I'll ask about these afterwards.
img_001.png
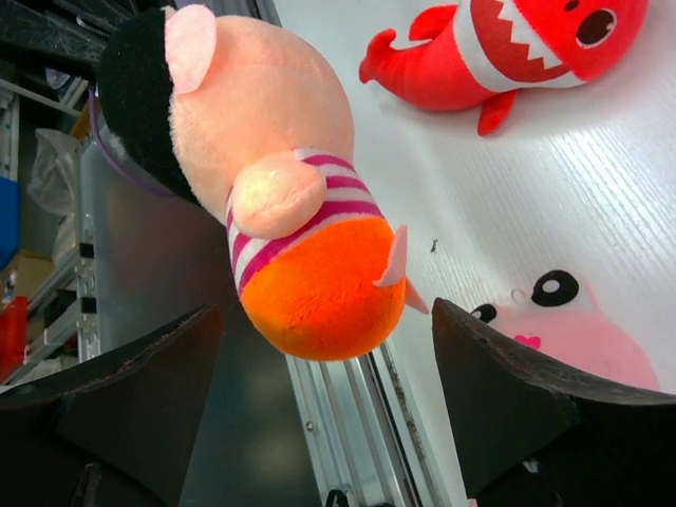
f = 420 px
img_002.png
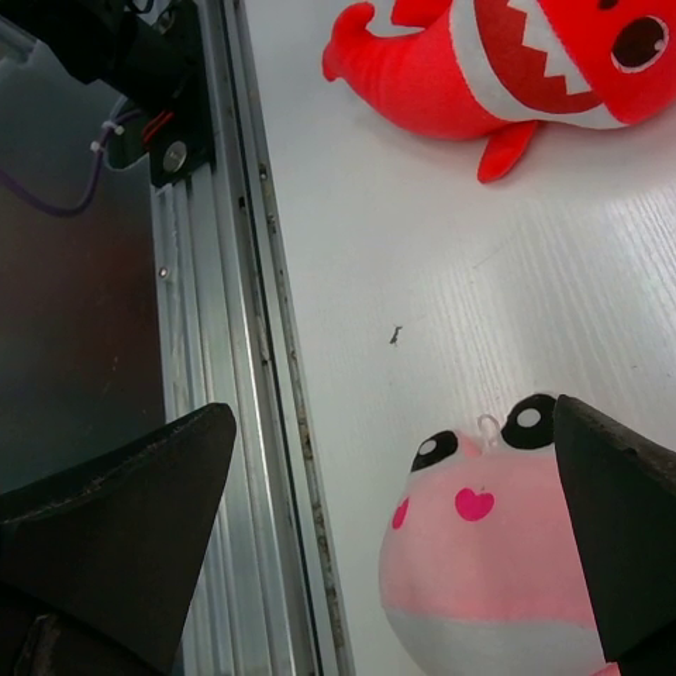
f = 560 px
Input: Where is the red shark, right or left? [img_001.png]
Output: right
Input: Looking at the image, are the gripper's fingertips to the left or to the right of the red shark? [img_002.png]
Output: left
